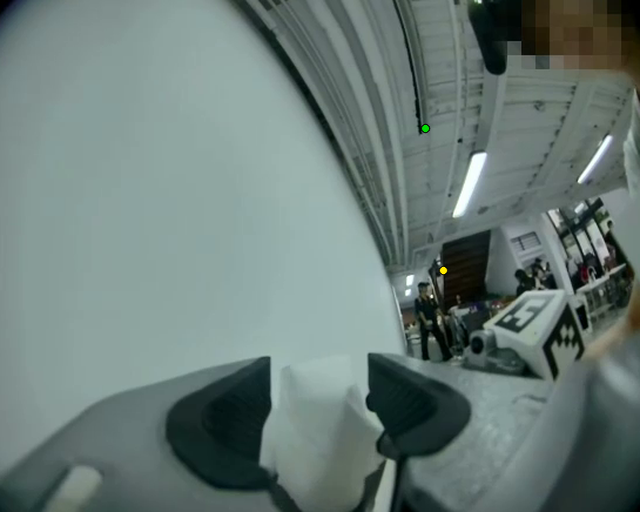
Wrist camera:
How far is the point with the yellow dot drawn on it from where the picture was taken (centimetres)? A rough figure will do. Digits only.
341

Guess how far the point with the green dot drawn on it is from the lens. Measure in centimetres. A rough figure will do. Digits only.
119

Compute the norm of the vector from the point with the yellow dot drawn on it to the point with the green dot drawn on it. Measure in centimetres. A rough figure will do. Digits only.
315

